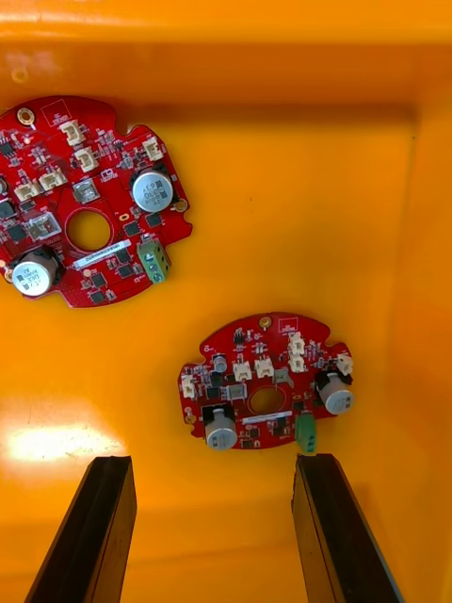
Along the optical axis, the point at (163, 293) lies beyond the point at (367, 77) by 51 mm.
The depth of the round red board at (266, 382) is 194 mm.
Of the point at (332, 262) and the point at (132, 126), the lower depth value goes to the point at (132, 126).
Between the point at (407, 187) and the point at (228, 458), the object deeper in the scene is the point at (228, 458).
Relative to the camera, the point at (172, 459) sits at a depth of 215 mm.
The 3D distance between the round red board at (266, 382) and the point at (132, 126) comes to 138 mm.
